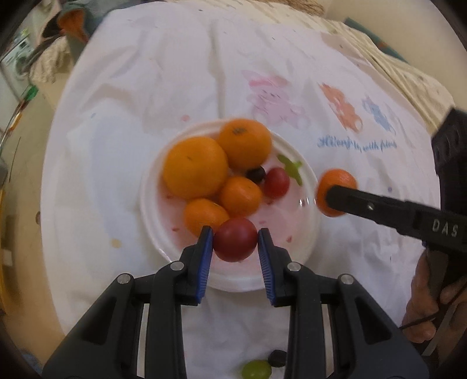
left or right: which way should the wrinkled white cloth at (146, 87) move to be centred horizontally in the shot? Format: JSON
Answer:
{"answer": "right"}
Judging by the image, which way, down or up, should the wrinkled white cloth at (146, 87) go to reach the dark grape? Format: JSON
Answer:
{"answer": "down"}
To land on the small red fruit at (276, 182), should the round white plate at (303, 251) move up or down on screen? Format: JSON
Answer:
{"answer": "up"}
